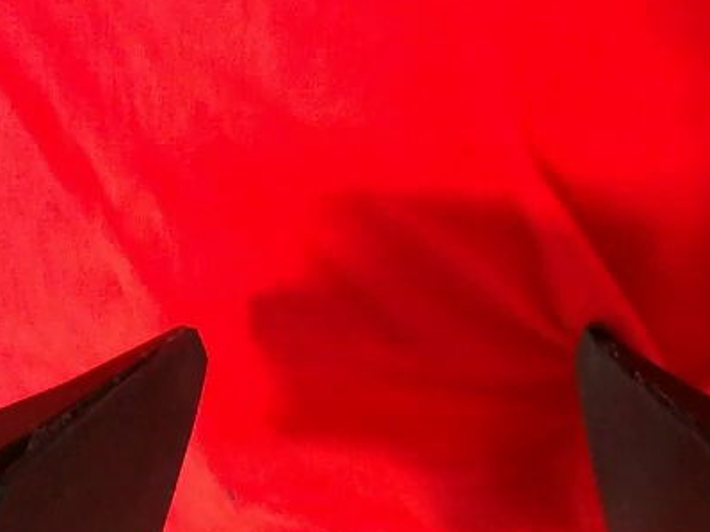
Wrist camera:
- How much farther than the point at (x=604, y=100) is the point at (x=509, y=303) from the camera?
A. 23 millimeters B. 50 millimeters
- A.
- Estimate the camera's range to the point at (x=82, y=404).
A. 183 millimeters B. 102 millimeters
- B.
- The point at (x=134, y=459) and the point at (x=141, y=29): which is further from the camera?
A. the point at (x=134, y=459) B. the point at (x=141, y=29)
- B.
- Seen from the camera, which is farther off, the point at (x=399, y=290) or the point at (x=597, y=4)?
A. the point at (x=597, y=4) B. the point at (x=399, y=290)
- B.
